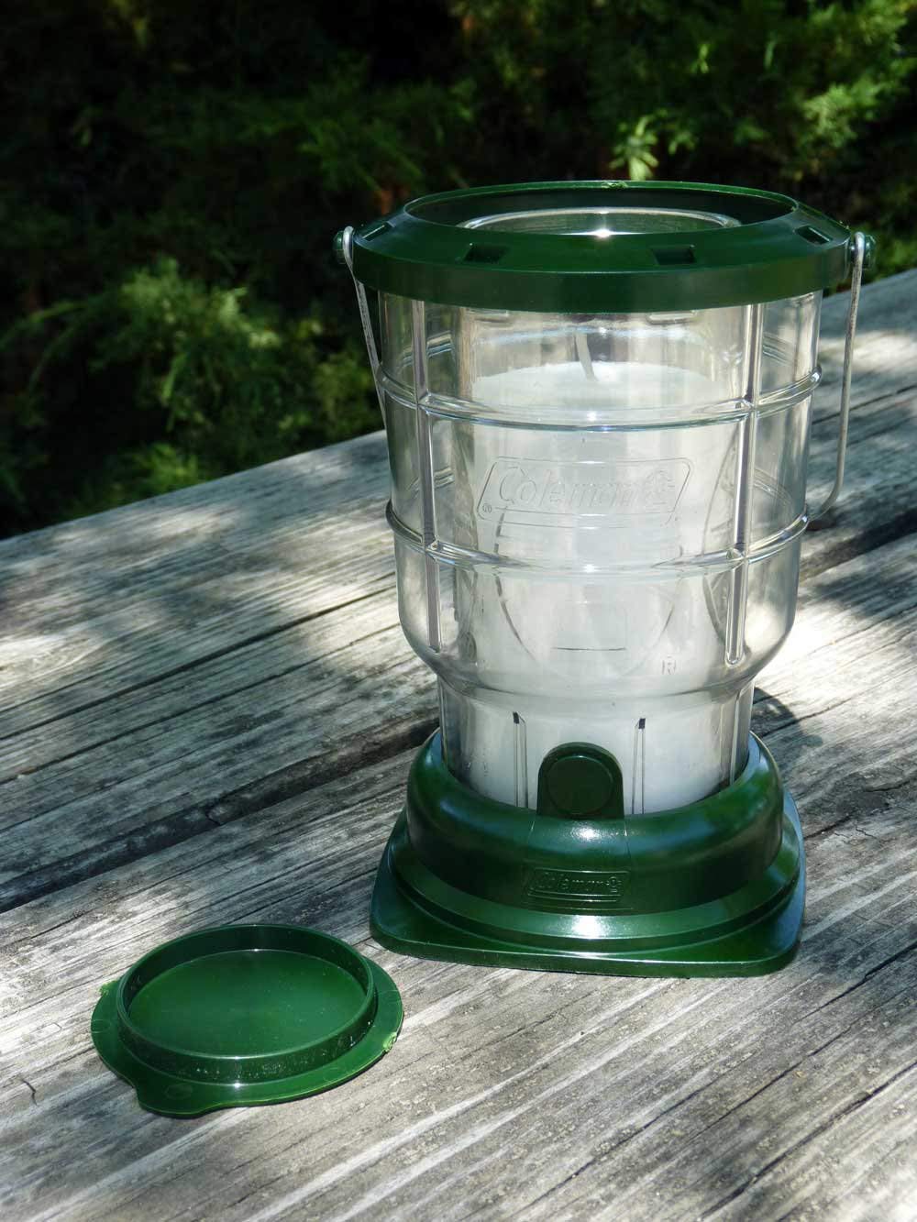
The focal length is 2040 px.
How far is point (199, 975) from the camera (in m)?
0.461
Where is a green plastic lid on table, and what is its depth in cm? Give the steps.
Pixel: (244, 1018)
Edges: (92, 1035), (400, 998)
Size in pixels = sqrt((400 - 92)^2 + (1035 - 998)^2) = 310 px
True size: about 6.8 cm
Depth = focal length * true size / size in pixels = 2040 * 6.8 / 310 = 44.7 cm
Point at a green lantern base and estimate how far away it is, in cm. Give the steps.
Pixel: (596, 880)
Edges: (380, 876), (801, 884)
Size in pixels = sqrt((801 - 380)^2 + (884 - 876)^2) = 421 px
True size: about 9.8 cm
Depth = focal length * true size / size in pixels = 2040 * 9.8 / 421 = 47.5 cm
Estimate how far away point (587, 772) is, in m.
0.470
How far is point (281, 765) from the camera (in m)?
0.553
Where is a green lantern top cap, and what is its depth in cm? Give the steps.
Pixel: (603, 248)
Edges: (339, 248), (853, 245)
Size in pixels = sqrt((853 - 339)^2 + (248 - 245)^2) = 514 px
True size: about 10.6 cm
Depth = focal length * true size / size in pixels = 2040 * 10.6 / 514 = 42.1 cm
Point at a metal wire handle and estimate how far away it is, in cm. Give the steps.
Pixel: (846, 353)
Edges: (359, 305), (850, 379)
Size in pixels = sqrt((850 - 359)^2 + (379 - 305)^2) = 497 px
True size: about 11.3 cm
Depth = focal length * true size / size in pixels = 2040 * 11.3 / 497 = 46.4 cm
